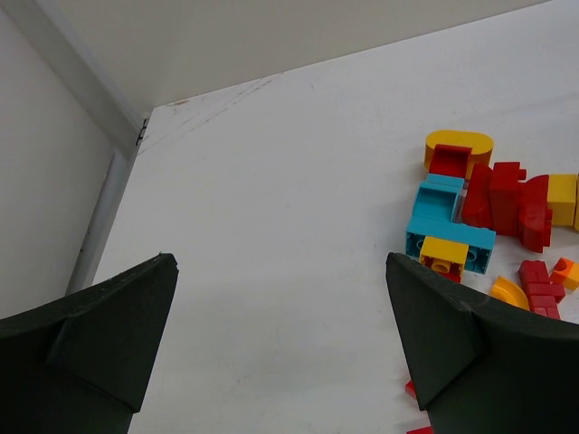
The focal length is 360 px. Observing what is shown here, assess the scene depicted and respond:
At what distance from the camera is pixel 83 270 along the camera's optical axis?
53.1 cm

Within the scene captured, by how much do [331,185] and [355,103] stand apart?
151 millimetres

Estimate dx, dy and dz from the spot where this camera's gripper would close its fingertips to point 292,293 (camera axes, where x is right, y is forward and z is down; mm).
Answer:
(6, 197, 54)

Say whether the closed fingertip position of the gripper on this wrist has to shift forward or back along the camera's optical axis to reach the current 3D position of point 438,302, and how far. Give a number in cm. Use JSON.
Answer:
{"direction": "back", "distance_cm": 5.3}

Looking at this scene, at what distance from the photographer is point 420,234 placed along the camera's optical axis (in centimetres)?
27.9

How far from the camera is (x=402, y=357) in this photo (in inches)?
11.23

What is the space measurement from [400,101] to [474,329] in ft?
1.46

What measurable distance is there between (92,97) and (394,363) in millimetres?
668

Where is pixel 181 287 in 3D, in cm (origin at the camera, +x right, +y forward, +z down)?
(-12.1, 38.7, 7.1)

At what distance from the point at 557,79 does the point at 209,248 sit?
0.46 meters

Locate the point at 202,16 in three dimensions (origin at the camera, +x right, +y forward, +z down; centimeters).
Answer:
(-13.2, 51.4, -30.1)

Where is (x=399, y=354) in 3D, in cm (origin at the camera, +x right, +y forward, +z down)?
(8.7, 28.7, 10.8)

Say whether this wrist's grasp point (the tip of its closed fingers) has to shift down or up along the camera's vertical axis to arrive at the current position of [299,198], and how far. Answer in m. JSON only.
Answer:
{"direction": "up", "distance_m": 0.044}

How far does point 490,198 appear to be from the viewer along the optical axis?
0.29 meters

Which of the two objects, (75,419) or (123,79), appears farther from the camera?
(123,79)

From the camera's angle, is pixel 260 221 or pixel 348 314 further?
pixel 260 221

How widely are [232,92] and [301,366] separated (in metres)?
0.46

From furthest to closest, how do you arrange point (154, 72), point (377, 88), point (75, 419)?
1. point (154, 72)
2. point (377, 88)
3. point (75, 419)

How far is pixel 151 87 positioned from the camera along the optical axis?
60.4 cm

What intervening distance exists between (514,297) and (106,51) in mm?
633

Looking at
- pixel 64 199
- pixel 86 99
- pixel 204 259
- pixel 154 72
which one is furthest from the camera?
pixel 86 99

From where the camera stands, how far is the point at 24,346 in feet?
0.22

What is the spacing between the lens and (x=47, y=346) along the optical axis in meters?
0.07

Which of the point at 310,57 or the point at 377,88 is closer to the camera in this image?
the point at 377,88

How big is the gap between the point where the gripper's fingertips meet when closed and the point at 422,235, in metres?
0.17

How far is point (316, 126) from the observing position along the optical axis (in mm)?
485

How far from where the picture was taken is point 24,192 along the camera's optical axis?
0.47 metres
